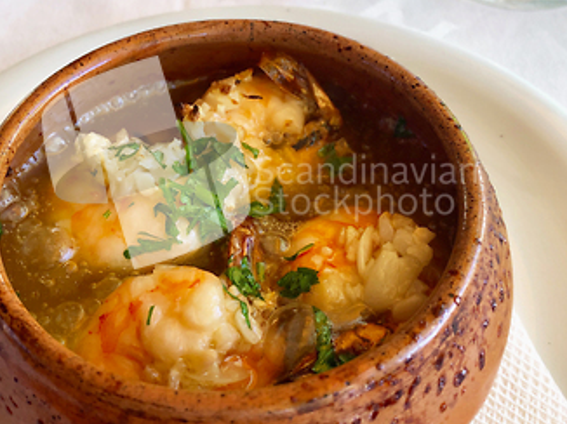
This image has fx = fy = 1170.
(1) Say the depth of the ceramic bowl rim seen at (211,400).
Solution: 267 mm
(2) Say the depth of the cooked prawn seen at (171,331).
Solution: 304 mm
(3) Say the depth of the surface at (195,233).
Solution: 341 mm
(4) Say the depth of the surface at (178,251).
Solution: 339 mm
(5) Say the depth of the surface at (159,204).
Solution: 341 mm
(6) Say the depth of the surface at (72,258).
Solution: 343 mm
